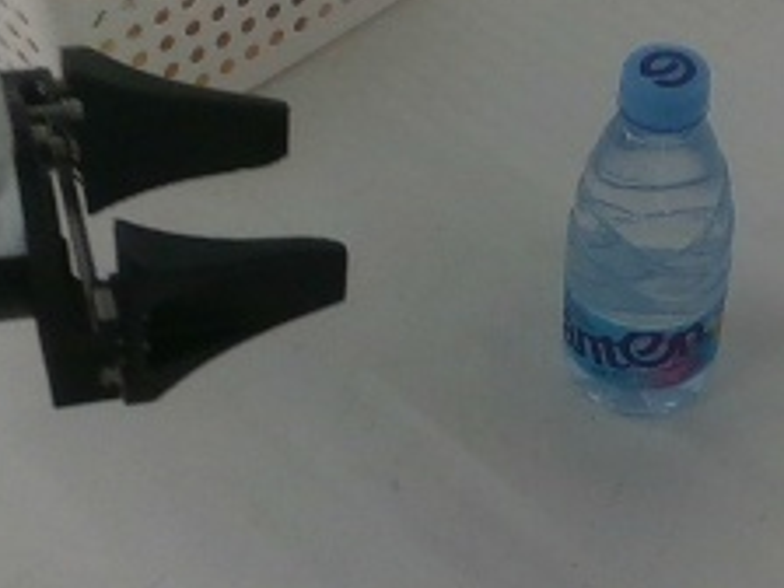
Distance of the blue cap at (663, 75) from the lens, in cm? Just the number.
55.8
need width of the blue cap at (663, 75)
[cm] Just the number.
3.0
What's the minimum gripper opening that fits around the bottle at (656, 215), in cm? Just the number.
6.0
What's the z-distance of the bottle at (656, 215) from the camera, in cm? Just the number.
57.8
